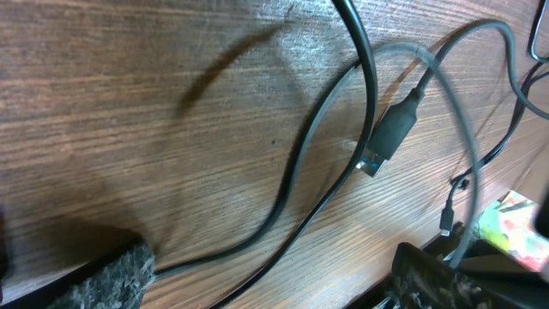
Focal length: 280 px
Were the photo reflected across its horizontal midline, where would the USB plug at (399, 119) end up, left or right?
right
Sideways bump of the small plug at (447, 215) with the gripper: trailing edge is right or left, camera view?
left
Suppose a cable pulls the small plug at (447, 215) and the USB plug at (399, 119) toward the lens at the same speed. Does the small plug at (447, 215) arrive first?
no
